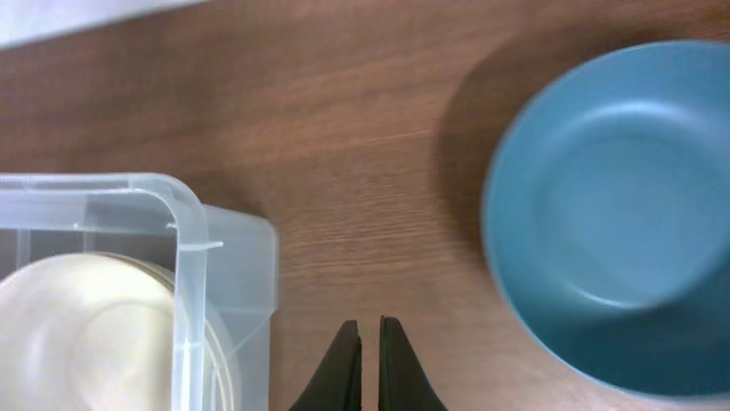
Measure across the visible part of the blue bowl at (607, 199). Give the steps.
True size ≈ 19.1 cm
Opposite edges: (605, 56), (605, 383)
Size in pixels = 383 - 56 = 327 px
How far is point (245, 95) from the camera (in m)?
0.301
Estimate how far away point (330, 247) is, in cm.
28.4
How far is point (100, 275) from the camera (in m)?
0.259
